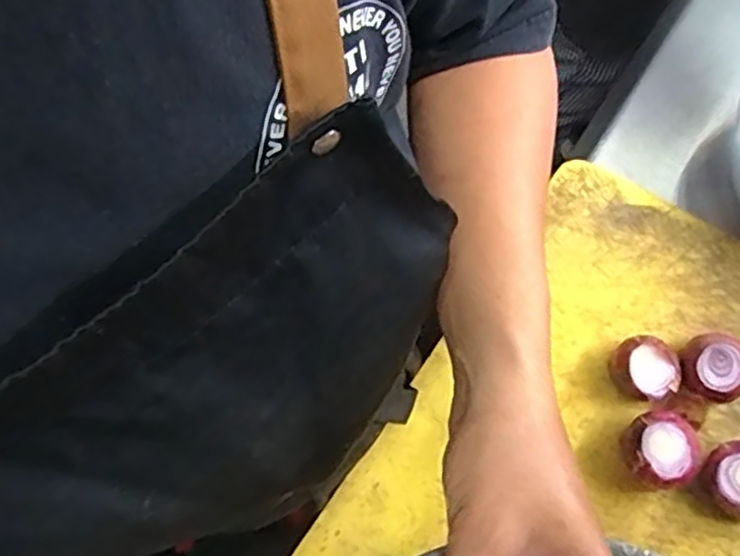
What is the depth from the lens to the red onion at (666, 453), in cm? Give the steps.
Opposite edges: (622, 448), (700, 448)
Actual size across the view ≈ 5.1 cm
Size in pixels = 700 − 622 = 78 px
Focal length ≈ 710 px
Depth = focal length × actual size ÷ size in pixels = 710 × 5.1 ÷ 78 = 46.4 cm
